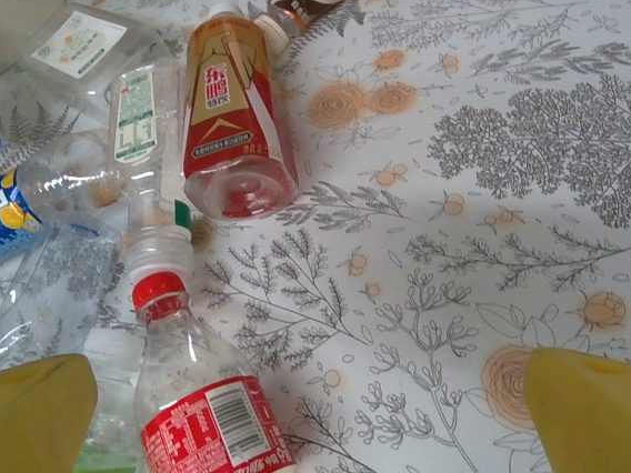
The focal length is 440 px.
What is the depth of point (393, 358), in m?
0.235
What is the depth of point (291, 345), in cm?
25.4
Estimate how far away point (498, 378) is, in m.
0.217
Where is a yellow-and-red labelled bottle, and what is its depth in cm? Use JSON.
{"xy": [238, 157], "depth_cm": 24.7}
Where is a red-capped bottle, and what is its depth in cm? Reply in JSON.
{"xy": [206, 418], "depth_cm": 18.9}
